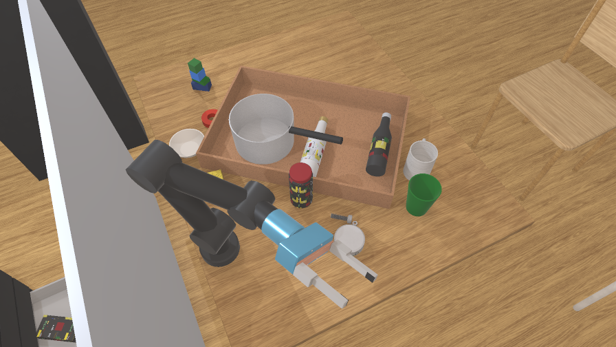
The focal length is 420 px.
[INFO] the cup at (422, 191) z-depth (m): 1.2
[INFO] pixel (390, 109) or pixel (352, 233) farther away: pixel (390, 109)
[INFO] the bottle at (379, 148) camera distance (m): 1.3
[INFO] d(the bottle at (379, 148), the cup at (422, 191)) (m): 0.2
